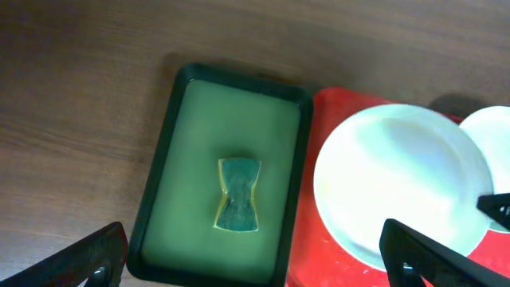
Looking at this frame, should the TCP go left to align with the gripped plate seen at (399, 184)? nope
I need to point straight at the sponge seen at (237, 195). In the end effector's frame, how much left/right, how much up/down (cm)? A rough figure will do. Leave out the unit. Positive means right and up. (-2, -13)
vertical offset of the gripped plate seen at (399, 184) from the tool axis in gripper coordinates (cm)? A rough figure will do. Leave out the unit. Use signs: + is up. -9
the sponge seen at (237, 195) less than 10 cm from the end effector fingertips nope
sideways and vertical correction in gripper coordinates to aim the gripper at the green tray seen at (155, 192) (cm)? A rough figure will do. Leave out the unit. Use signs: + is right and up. (-13, -13)
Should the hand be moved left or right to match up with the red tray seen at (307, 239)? right
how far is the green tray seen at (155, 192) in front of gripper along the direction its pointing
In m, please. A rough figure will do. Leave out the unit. 0.20
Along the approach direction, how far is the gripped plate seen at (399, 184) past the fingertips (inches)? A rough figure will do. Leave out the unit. 7
